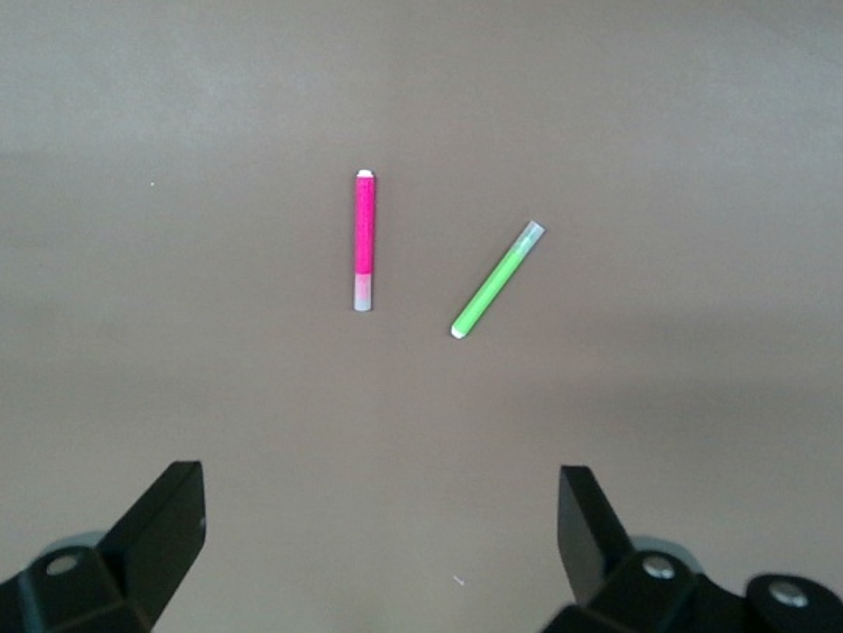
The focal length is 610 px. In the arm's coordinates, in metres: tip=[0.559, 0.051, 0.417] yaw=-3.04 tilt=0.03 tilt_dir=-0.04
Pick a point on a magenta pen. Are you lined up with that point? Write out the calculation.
Magenta pen: pixel (366, 240)
Going straight down, the gripper lands at: (426, 274)
Offset right in the image ≈ -0.056 m
Offset up in the image ≈ 0.034 m
Image right, in the arm's axes = (cos(yaw), sin(yaw)) = (cos(-3.04), sin(-3.04)) = (-0.995, -0.101)
Image up, in the arm's axes = (-sin(yaw), cos(yaw)) = (0.101, -0.995)
Move = offset right × image right + offset up × image up = -0.056 × (-0.995, -0.101) + 0.034 × (0.101, -0.995) = (0.059, -0.028) m
Goal = tip + move = (0.559, 0.051) + (0.059, -0.028) = (0.618, 0.023) m
Distance to move = √(0.059² + (-0.028)²) = 0.065 m
Lined up (within 0.02 m)? 0.065 ≥ 0.02, so no
